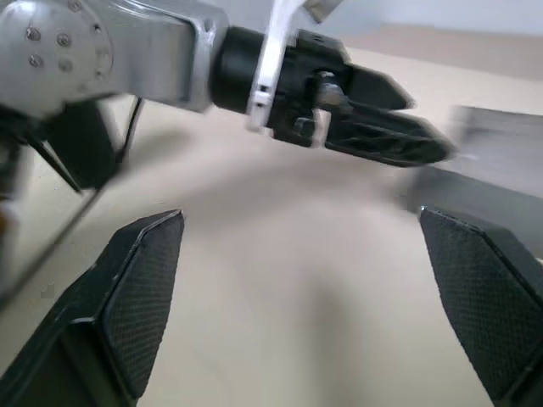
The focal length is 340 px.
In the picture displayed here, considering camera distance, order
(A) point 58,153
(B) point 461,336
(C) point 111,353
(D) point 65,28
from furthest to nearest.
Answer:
(A) point 58,153, (D) point 65,28, (B) point 461,336, (C) point 111,353

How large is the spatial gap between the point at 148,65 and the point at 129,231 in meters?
0.145

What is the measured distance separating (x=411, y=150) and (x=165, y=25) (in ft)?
0.510

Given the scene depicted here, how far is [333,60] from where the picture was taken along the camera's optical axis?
0.192m

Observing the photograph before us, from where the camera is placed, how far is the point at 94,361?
58 mm

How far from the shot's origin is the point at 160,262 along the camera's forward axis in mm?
81

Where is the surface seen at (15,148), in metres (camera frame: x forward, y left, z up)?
(0.206, 0.156, 0.034)

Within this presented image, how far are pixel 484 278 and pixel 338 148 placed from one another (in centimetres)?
13.7

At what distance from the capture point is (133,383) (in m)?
0.065

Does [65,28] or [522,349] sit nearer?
[522,349]

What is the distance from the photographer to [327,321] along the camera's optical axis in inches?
7.21

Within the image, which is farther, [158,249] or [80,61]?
[80,61]

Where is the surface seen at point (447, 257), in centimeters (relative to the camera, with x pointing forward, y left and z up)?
(8.6, -4.7, -1.4)

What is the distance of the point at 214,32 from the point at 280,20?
39 millimetres

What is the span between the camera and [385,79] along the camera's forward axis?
8.47 inches

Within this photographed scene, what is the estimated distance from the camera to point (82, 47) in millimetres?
172

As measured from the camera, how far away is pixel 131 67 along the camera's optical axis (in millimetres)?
186

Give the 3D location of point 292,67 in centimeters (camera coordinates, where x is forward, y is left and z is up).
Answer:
(18.8, -1.4, 7.6)

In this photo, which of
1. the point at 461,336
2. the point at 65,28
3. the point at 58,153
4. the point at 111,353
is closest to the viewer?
the point at 111,353

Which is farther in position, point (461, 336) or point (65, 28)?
point (65, 28)

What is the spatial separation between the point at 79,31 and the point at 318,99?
0.128 m

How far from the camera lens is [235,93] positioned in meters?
0.203

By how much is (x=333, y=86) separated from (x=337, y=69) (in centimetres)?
1.8
